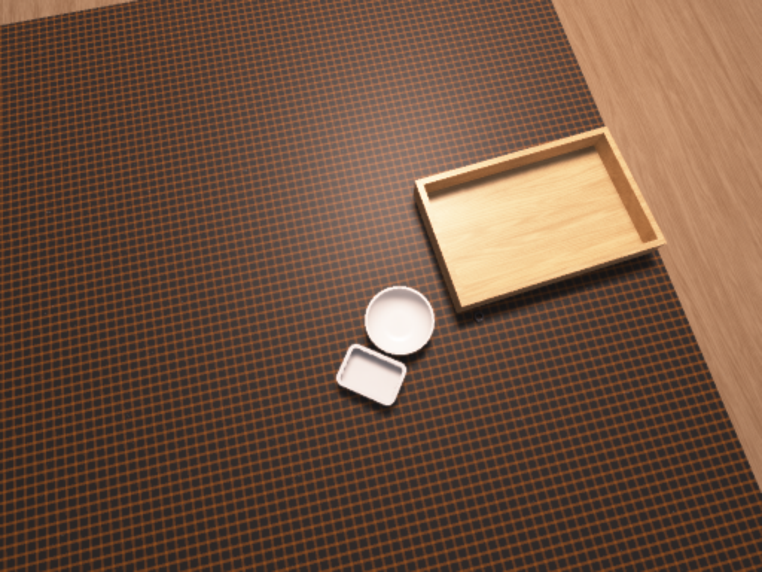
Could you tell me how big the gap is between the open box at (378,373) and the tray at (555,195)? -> 4 inches
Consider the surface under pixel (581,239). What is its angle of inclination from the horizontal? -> 0°
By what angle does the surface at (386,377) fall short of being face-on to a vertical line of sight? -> 0°
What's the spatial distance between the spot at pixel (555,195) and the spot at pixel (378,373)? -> 15 inches
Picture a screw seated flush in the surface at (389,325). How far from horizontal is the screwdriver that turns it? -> 88°
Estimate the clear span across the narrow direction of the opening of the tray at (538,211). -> 7 inches
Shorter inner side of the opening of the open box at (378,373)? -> 2 inches
